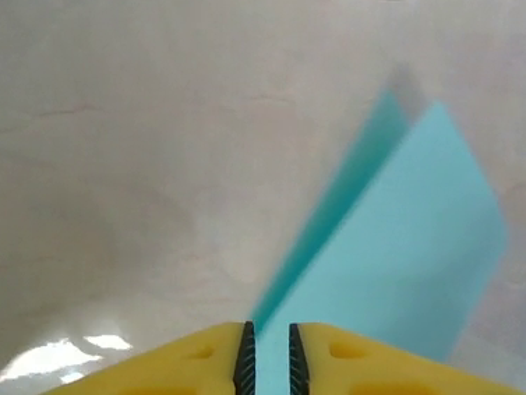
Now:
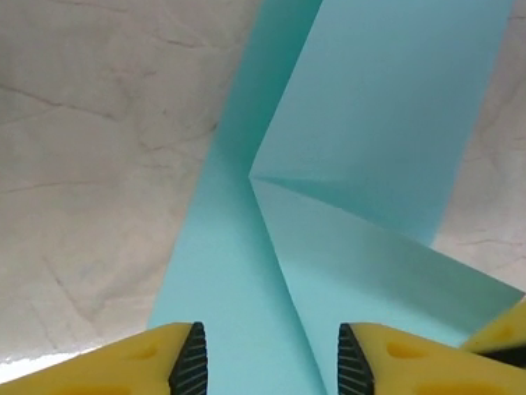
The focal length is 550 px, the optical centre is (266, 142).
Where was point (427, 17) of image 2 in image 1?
[382, 261]
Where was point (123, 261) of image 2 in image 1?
out of view
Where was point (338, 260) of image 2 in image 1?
out of view
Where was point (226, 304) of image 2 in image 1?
out of view
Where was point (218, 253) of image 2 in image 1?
out of view
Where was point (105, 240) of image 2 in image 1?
out of view
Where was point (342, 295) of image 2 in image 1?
out of view
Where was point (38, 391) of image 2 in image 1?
on the gripper
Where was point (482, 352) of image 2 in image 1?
on the gripper
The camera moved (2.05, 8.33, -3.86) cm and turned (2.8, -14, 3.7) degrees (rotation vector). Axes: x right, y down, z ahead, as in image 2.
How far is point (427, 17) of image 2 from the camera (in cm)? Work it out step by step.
In image 1: (382, 261)
Lens distortion: small
With the camera's turn undone = (382, 261) rotated by (-2.8, 14, -3.7) degrees = (545, 289)
Shift in y = 289 - 17 = 272 px
Pixels from centre = 289 - 142 = 147 px
Depth = (focal length × move down - pixels from centre × move ahead) / shift = (550 × 8.33 - 147 × (-3.86)) / 272 = (4581.5 - (-567.42)) / 272 = 5148.92 / 272 = 18.9 cm
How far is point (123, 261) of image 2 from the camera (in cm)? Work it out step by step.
In image 1: out of view, so can't triangulate
Depth by eye ≈ 14.3 cm
